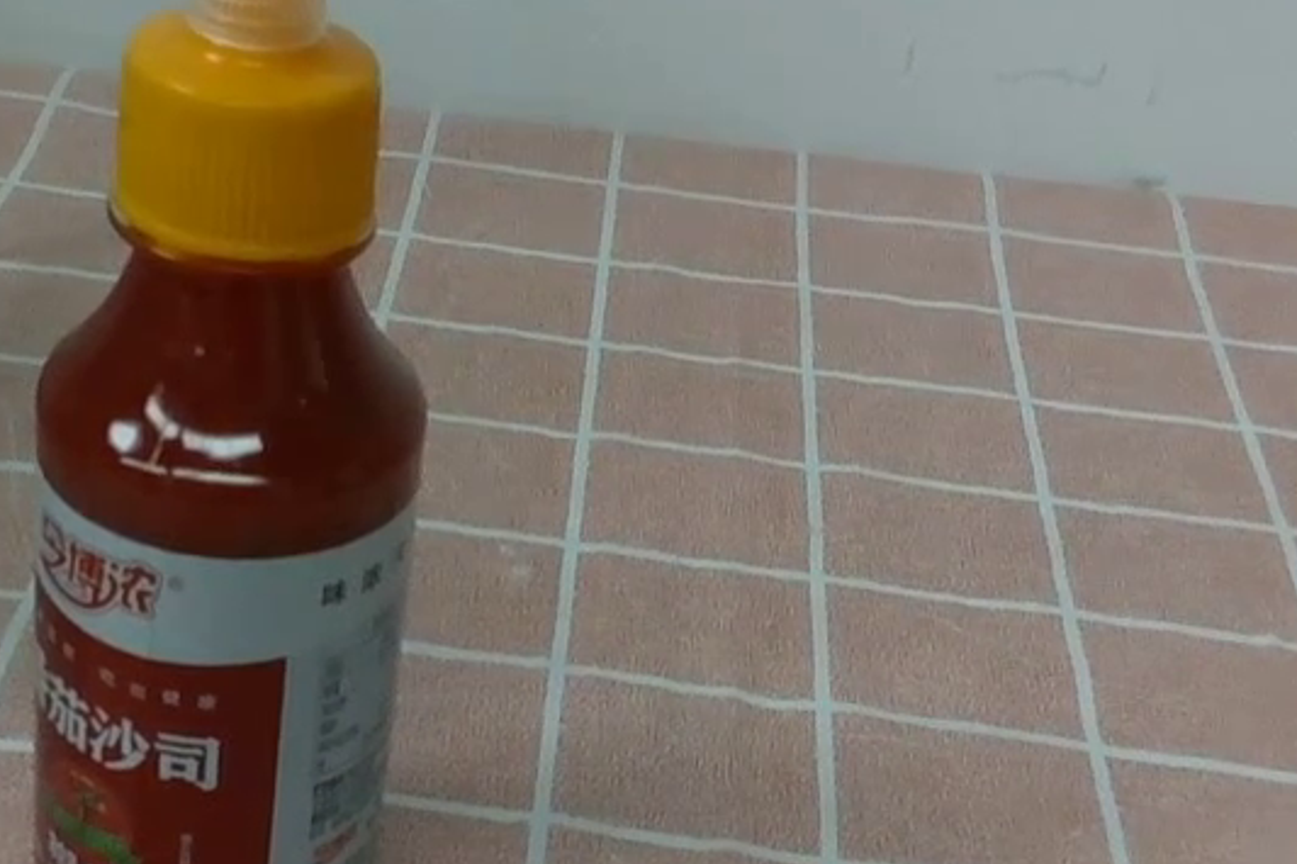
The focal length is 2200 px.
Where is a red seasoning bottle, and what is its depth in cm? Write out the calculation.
Location: (227, 558)
Endpoints: (35, 419), (426, 422)
Size in pixels = sqrt((426 - 35)^2 + (422 - 419)^2) = 391 px
Real size ≈ 5.0 cm
Distance from the camera = focal length * real size / size in pixels = 2200 * 5.0 / 391 = 28.1 cm
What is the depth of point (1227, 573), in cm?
45.2
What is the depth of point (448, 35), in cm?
59.6
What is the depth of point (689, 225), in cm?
56.6
